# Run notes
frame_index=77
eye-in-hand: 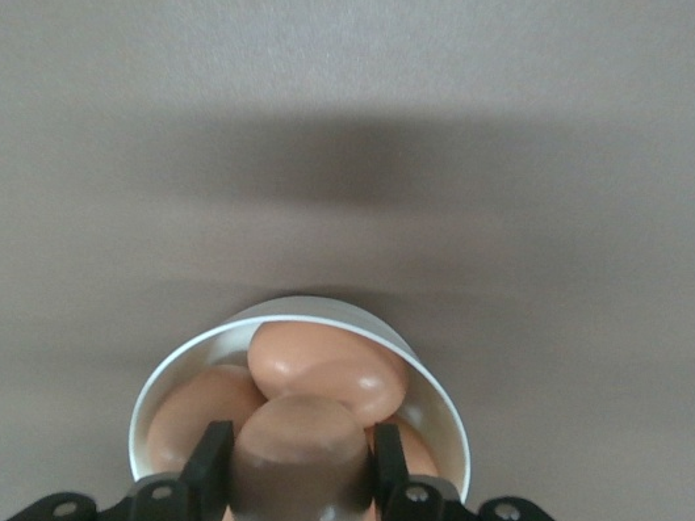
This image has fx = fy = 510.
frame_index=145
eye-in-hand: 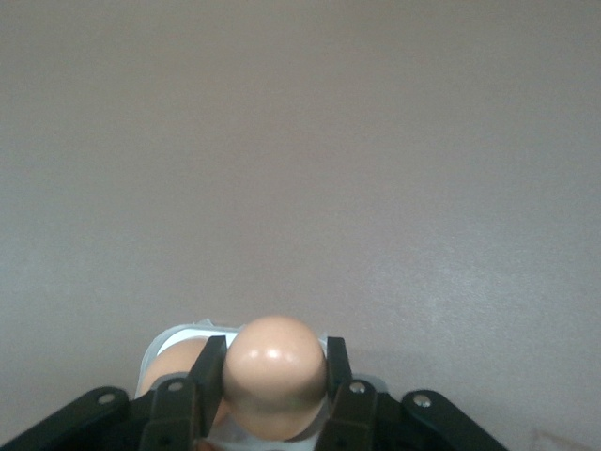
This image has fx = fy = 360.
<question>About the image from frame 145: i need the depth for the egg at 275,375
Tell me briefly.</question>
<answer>It's roughly 0.137 metres from the lens.</answer>
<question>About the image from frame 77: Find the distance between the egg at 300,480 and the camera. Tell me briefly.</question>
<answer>0.127 metres, roughly.</answer>
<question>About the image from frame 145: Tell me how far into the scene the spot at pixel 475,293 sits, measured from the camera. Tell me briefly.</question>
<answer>Close to 0.195 metres.</answer>
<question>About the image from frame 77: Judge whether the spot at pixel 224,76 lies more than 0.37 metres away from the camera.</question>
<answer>nope</answer>
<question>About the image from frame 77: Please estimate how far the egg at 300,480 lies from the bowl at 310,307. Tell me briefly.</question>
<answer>Roughly 0.065 metres in a straight line.</answer>
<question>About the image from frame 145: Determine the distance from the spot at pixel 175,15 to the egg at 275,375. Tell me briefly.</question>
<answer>Roughly 0.324 metres in a straight line.</answer>
